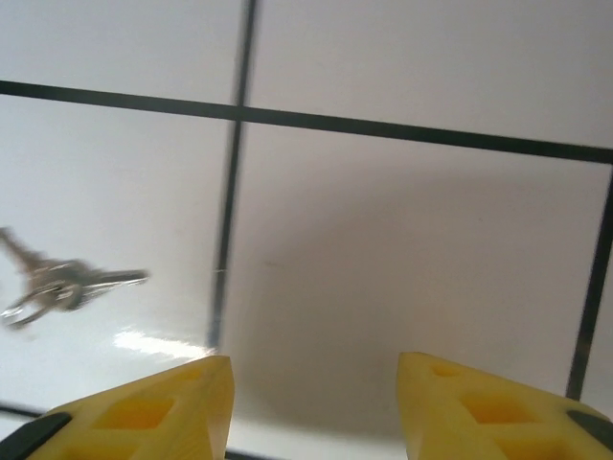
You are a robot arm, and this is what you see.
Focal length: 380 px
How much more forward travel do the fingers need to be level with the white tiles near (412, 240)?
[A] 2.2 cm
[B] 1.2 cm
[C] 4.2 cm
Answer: [A] 2.2 cm
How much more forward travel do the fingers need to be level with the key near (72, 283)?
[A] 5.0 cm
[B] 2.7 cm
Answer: [B] 2.7 cm
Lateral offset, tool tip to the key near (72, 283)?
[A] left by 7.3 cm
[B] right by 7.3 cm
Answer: [A] left by 7.3 cm
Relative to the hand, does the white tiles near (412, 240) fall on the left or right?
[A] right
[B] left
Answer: [A] right
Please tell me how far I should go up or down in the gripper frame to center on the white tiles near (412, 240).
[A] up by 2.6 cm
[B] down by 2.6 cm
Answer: [A] up by 2.6 cm
